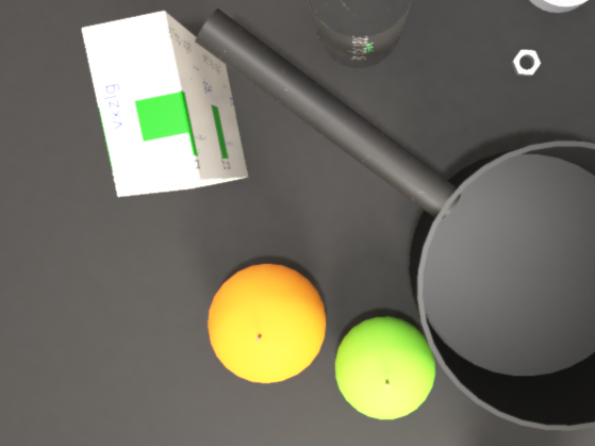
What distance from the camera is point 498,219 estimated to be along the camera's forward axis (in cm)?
48.7

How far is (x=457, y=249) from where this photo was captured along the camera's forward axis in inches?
19.32

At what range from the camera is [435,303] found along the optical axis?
49.5 centimetres

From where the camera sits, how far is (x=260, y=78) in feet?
1.251

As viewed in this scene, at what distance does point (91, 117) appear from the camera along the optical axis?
509mm

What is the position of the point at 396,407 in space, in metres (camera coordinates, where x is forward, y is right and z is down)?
(0.448, 0.064, 0.119)

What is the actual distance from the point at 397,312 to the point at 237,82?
0.657 ft

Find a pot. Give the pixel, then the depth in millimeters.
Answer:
(527, 259), 487 millimeters

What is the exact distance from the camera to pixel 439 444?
507mm

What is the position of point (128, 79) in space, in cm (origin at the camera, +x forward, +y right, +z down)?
(34.5, -8.2, -7.0)

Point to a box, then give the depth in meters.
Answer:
[163, 106], 0.345 meters

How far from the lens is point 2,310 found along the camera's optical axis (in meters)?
0.526

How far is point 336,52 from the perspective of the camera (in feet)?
1.470

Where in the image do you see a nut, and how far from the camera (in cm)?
(533, 61), 47.5 cm

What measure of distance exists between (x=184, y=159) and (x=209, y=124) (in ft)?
0.188
